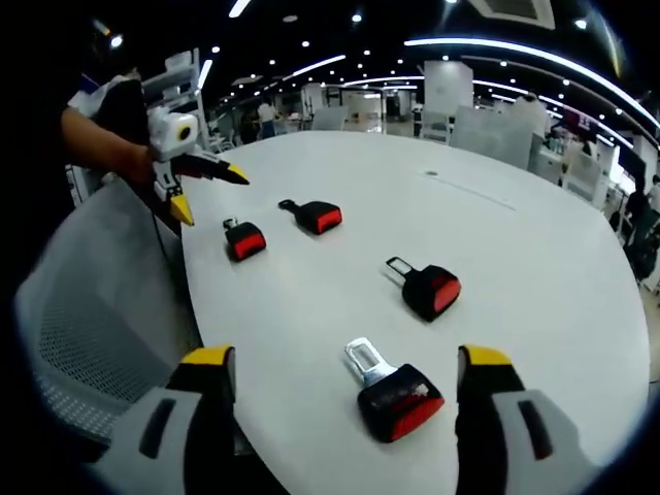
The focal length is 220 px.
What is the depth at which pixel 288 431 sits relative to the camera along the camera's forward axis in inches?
4.65

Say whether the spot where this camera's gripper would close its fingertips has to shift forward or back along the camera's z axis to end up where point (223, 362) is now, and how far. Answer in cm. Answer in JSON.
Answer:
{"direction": "back", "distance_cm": 3.9}

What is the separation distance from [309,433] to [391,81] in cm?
706.9

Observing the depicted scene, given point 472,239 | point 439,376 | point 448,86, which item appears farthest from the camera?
point 448,86

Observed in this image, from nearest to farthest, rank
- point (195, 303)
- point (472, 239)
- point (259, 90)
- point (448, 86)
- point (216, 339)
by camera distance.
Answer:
point (216, 339) → point (195, 303) → point (472, 239) → point (448, 86) → point (259, 90)

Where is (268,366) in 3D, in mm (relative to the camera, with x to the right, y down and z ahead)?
(-60, 100, 165)

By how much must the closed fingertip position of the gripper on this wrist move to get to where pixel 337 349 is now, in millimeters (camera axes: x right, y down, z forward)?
(-4, 23, 52)

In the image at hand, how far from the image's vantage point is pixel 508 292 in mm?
201

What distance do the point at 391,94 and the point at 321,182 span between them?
6479 millimetres

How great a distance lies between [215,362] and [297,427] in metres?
0.090

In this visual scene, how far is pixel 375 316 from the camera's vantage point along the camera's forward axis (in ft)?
0.664

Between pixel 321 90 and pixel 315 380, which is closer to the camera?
pixel 315 380

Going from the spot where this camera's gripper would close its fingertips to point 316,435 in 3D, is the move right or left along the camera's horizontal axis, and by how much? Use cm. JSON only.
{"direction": "left", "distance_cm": 1.9}

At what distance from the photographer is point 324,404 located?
0.448ft

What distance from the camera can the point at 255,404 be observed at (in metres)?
0.135

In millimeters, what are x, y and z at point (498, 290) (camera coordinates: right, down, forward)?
(194, 46, 207)

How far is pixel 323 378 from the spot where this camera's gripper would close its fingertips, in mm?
53

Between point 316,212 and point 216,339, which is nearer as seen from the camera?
point 216,339

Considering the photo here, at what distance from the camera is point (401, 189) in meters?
0.454

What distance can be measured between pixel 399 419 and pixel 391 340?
0.083 m

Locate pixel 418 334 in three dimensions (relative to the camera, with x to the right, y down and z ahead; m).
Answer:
(0.074, 0.076, 0.180)

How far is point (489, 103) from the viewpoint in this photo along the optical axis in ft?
13.050

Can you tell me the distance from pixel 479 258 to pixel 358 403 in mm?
240

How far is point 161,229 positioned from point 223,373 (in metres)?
0.403

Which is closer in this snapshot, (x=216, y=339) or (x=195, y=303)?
(x=216, y=339)

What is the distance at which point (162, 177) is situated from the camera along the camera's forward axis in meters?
0.226

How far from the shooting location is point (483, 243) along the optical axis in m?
0.279
